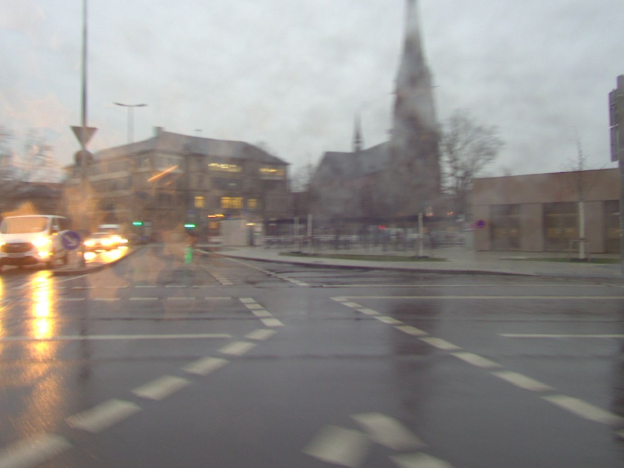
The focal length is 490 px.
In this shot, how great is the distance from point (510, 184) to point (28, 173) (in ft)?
193

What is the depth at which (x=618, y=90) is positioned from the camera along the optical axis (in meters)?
16.9

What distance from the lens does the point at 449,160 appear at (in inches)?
3131

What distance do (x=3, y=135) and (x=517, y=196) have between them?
207 ft

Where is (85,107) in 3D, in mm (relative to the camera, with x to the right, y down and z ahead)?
(-7497, -4051, 15472)

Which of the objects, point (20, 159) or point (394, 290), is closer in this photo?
point (394, 290)

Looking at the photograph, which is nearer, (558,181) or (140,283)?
(140,283)

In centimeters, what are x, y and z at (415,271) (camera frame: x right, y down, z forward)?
(345, 122, 1669)

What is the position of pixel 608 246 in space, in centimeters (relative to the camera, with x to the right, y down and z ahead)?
(1619, 62, 2779)

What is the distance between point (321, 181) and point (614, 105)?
15.0 m

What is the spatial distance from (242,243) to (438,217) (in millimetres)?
21503

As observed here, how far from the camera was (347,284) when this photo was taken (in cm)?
1153

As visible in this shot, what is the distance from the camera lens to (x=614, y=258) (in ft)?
79.9

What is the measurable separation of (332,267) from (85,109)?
10176 mm

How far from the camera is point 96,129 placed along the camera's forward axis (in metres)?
15.7

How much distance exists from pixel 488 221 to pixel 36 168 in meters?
54.3

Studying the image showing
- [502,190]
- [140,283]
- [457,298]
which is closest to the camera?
[457,298]

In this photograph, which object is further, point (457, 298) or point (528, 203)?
point (528, 203)

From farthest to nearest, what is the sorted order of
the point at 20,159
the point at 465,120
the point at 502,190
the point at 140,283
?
the point at 465,120
the point at 20,159
the point at 502,190
the point at 140,283

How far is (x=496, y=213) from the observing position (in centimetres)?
3125

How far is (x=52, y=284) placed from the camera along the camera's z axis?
11.5 m

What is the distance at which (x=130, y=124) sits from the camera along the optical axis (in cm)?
4088

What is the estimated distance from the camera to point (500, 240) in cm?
3121
